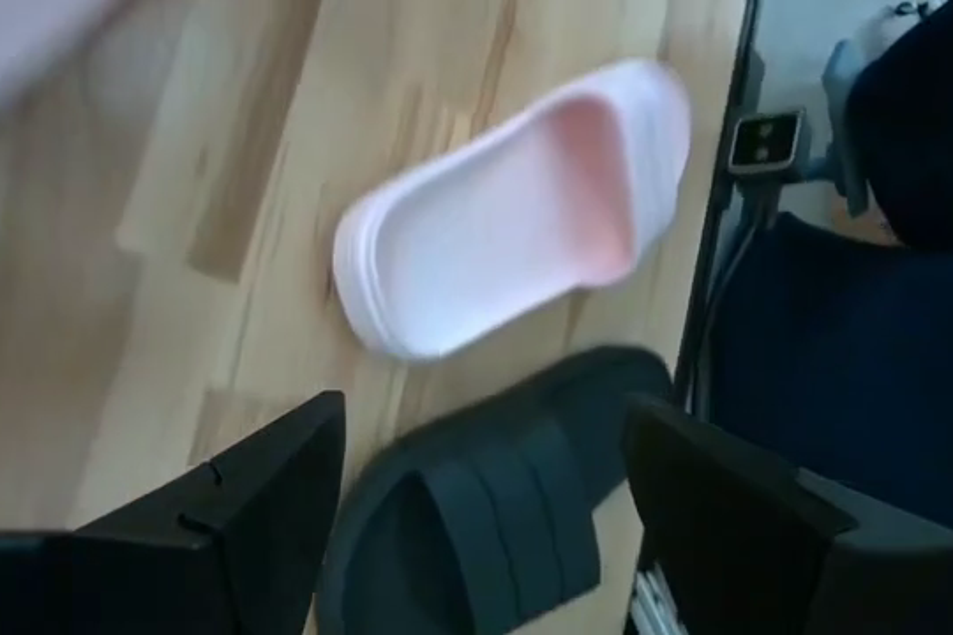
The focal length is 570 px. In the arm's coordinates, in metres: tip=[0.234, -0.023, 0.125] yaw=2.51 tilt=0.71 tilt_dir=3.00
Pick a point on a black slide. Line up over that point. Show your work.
Black slide: at (461, 554)
Where the gripper would land: (251, 361)
Gap right in the picture ≈ 0.072 m
Gap up in the picture ≈ -0.081 m
Picture right, in the arm's axes = (cos(yaw), sin(yaw)) = (cos(2.51), sin(2.51)) = (-0.807, 0.590)
Picture up, in the arm's axes = (-sin(yaw), cos(yaw)) = (-0.590, -0.807)
Move = gap right · picture right + gap up · picture up = 0.072 · (-0.807, 0.590) + (-0.081) · (-0.590, -0.807) = (-0.010, 0.108) m
Target = tip + move = (0.234, -0.023) + (-0.010, 0.108) = (0.224, 0.085) m
Length of the move = √((-0.010)² + 0.108²) = 0.108 m
Lined up before moving (within 0.02 m)? 0.108 ≥ 0.02, so no
